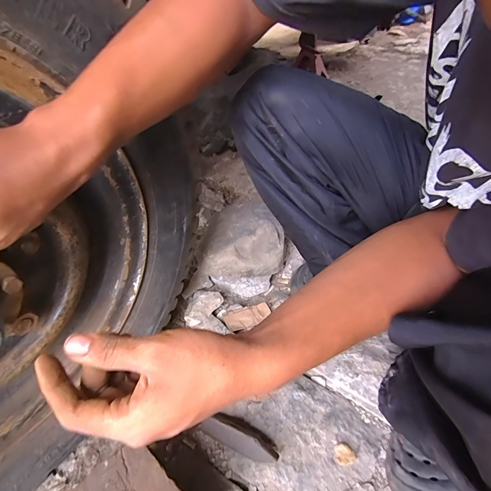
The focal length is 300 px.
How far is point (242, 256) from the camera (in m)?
0.652
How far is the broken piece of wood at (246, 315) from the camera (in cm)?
63.9
